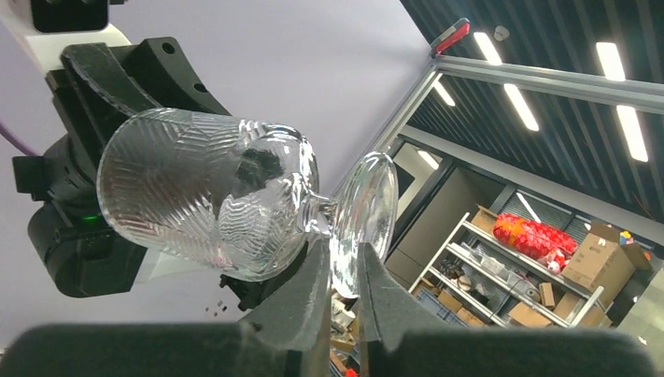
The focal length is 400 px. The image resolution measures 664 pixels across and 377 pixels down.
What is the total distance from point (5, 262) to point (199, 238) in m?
0.74

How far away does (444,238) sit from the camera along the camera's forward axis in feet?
15.94

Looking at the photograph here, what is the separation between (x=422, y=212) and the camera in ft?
17.13

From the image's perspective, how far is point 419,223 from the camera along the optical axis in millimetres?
5156

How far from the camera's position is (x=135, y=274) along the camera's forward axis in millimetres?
359

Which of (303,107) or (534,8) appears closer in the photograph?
(303,107)

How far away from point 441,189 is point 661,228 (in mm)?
2364

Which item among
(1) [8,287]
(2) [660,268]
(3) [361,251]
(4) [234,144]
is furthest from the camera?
(2) [660,268]

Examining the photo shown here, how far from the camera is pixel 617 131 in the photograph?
9.748 ft

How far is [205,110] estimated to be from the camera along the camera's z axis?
0.23 m

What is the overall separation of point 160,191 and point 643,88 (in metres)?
0.69

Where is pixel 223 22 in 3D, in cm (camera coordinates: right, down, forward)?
(-18.5, -28.4, 70.3)

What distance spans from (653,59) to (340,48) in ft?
7.15

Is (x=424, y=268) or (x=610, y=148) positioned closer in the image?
(x=610, y=148)

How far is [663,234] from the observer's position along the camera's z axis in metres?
3.56

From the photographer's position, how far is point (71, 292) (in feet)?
1.04

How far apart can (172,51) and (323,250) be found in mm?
190

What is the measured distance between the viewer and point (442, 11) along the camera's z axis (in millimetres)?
3079

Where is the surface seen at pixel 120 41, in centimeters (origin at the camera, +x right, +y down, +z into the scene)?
(-13.3, -9.2, 25.9)

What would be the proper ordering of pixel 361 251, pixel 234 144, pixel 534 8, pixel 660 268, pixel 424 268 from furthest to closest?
1. pixel 424 268
2. pixel 660 268
3. pixel 534 8
4. pixel 234 144
5. pixel 361 251

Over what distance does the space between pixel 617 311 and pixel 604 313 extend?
164mm

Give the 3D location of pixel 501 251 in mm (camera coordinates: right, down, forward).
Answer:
(1779, 655, 4094)

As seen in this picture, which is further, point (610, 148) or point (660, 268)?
point (660, 268)
